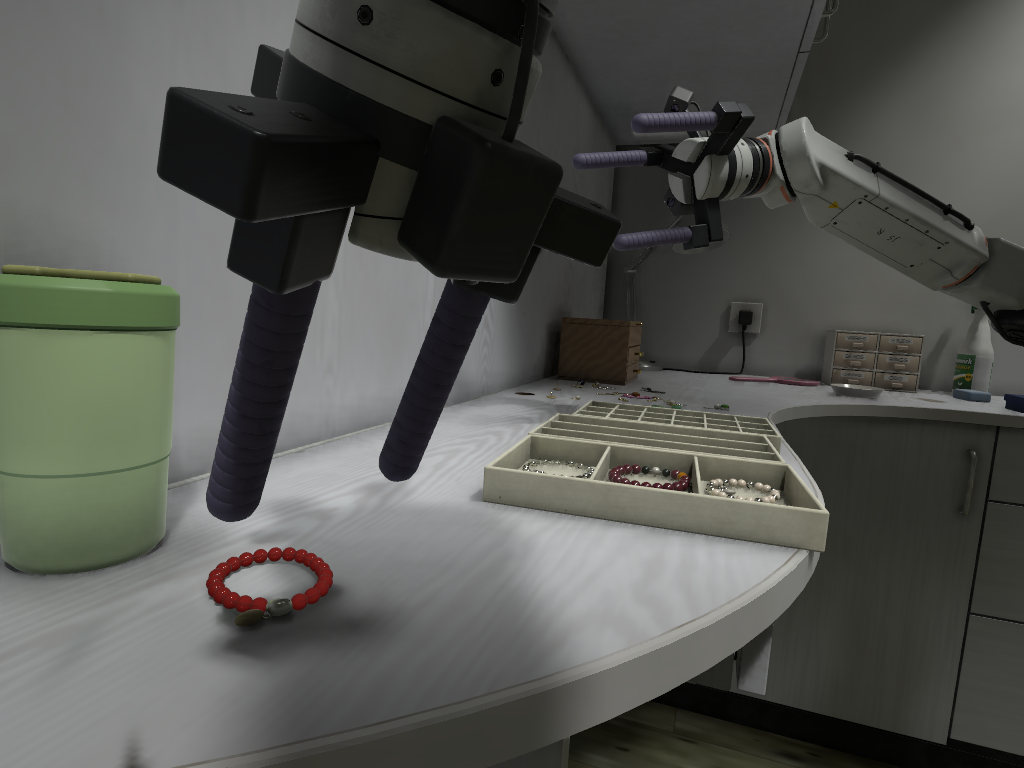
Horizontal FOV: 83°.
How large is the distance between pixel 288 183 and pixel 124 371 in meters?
0.189

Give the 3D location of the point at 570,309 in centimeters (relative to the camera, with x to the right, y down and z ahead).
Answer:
(13.8, -17.6, 137.9)

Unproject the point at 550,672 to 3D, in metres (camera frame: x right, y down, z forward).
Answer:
(0.014, 0.103, 0.209)

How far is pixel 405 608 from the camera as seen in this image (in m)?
0.247

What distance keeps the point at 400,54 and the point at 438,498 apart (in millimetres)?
301

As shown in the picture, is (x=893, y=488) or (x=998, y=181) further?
(x=998, y=181)

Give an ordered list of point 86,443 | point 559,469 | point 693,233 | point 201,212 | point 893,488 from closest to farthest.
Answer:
point 86,443 → point 201,212 → point 559,469 → point 693,233 → point 893,488

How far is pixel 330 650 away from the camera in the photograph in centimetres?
21.4

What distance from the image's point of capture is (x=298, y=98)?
0.150 m

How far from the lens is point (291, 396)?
1.601 ft

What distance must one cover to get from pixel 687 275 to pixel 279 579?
5.234ft

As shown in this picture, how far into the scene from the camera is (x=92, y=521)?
0.847ft

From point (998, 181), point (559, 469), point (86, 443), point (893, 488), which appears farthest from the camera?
point (998, 181)

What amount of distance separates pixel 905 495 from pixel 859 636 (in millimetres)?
315

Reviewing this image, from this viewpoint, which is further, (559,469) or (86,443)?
(559,469)

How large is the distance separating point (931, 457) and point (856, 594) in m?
0.320

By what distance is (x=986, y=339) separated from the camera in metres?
1.367

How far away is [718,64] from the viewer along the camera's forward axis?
3.765 ft

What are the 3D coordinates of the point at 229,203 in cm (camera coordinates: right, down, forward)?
(-5.5, -3.5, 11.3)

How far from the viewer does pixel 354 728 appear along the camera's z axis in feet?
0.575

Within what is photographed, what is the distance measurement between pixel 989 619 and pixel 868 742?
0.360m

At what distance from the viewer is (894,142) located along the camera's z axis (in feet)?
4.889

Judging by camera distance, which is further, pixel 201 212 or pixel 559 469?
pixel 559 469
